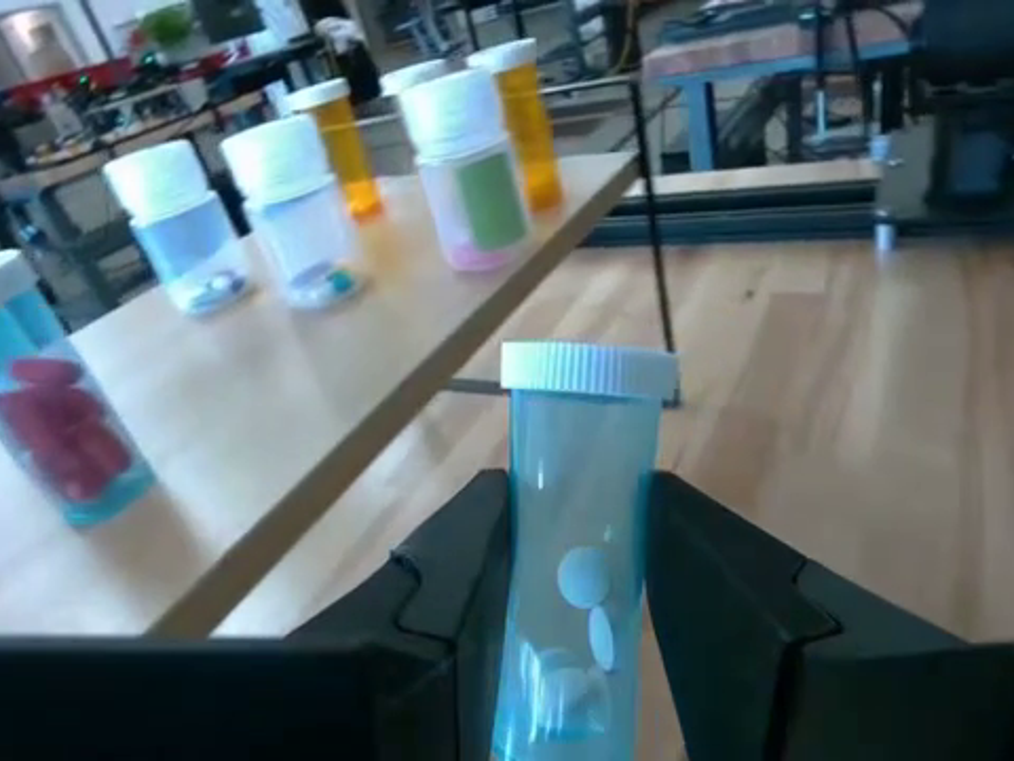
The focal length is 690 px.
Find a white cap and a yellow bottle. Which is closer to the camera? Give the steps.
White cap: pixel (546, 366), depth: about 9.7 cm
Yellow bottle: pixel (541, 159), depth: about 28.0 cm
Depths: 9.7 < 28.0
Closer to the camera: white cap
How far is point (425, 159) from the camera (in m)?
0.224
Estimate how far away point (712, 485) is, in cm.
33.5
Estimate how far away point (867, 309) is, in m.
0.434
